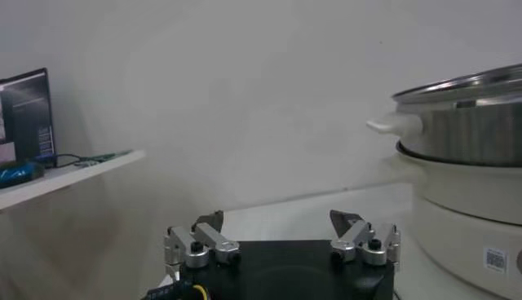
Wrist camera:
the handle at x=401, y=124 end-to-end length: 2.7 inches
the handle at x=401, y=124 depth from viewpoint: 12.0 inches
